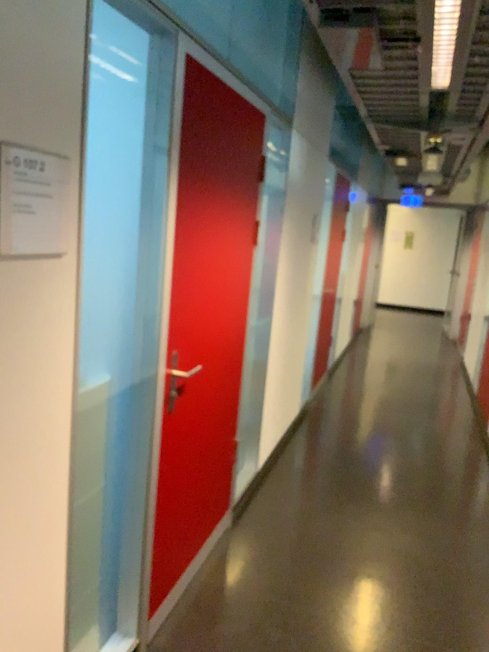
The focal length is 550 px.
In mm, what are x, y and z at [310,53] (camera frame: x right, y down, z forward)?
(399, -1577, 3266)

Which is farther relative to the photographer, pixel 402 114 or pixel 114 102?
pixel 402 114

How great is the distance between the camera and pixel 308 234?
3.82 m

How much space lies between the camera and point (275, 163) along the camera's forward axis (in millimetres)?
2926

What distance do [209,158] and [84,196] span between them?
73 centimetres

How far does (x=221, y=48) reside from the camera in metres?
2.97

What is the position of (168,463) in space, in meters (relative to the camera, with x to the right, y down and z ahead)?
(-0.28, 0.54, 2.06)

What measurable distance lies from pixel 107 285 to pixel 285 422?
280 cm

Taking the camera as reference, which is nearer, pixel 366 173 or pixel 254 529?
pixel 254 529

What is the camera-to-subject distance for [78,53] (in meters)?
1.21

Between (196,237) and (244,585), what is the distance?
5.14 feet

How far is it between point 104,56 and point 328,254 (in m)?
3.60

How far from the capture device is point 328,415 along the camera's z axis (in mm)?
4812

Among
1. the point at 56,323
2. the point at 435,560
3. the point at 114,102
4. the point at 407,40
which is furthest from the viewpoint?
the point at 435,560

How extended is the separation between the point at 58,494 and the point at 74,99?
94 centimetres

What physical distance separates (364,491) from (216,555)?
3.95ft

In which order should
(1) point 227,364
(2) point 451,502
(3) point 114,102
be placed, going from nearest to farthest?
1. (3) point 114,102
2. (1) point 227,364
3. (2) point 451,502

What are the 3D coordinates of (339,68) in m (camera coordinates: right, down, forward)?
(0.38, -1.01, 2.21)

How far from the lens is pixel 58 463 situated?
4.44 feet

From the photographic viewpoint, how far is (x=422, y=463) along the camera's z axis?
3.97 m

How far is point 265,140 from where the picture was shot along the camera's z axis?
2.73 metres

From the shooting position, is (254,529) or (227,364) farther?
(254,529)

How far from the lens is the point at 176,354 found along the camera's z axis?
6.52 feet
